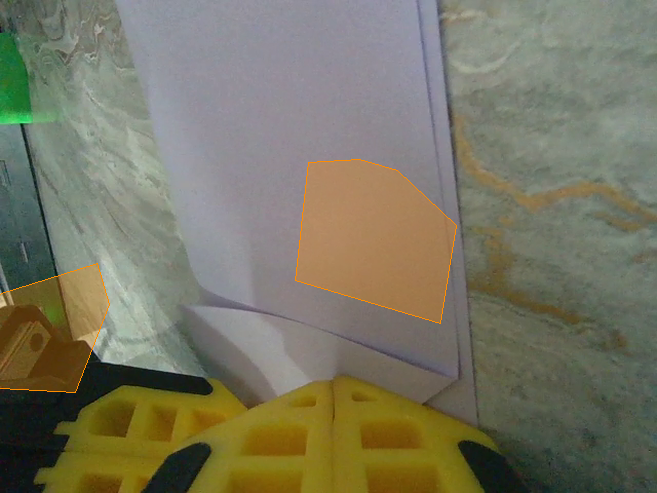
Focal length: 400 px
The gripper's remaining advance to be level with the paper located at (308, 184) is 0.4 inches.
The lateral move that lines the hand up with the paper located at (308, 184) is 0.2 inches to the left.
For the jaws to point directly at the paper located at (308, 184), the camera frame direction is up.
